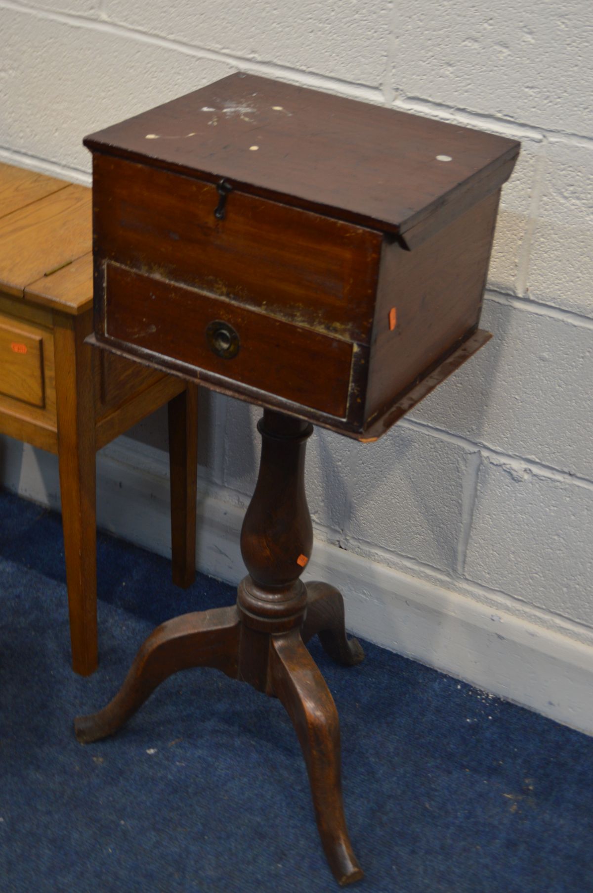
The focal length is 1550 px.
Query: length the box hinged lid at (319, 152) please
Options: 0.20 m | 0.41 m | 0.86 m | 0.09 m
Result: 0.41 m
